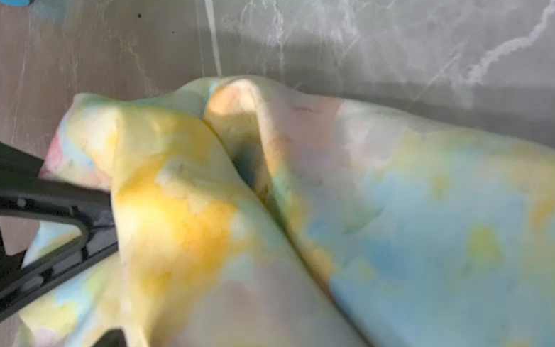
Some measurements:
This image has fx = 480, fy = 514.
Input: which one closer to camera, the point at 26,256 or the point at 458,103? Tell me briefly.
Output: The point at 458,103, by the look of it.
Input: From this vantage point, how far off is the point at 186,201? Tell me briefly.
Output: Somewhere near 11.5 centimeters.
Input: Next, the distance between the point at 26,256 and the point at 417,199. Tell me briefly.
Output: Somewhere around 14.4 centimeters.
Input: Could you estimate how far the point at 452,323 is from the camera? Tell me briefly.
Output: The point at 452,323 sits about 8.1 centimeters away.
